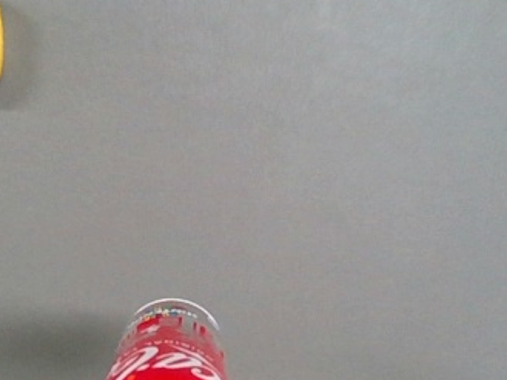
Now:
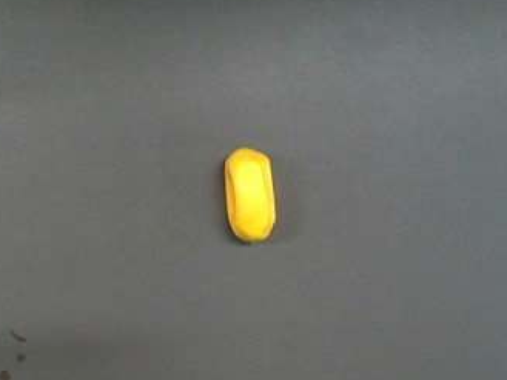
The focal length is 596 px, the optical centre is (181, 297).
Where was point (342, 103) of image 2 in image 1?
out of view
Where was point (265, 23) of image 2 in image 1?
out of view
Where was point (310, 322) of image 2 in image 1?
[30, 209]
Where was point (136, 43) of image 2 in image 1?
out of view
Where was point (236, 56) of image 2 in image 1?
out of view
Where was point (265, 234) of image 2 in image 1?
out of view
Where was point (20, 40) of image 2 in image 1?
out of view
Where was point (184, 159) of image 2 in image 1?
out of view
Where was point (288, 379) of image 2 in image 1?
out of view
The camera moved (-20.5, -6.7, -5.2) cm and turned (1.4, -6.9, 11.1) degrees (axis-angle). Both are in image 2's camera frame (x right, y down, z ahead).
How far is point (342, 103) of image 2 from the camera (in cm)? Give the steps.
In image 1: out of view, so can't triangulate
Estimated depth ≈ 53.4 cm
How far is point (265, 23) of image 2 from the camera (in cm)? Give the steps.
In image 1: out of view, so can't triangulate
Estimated depth ≈ 52.2 cm
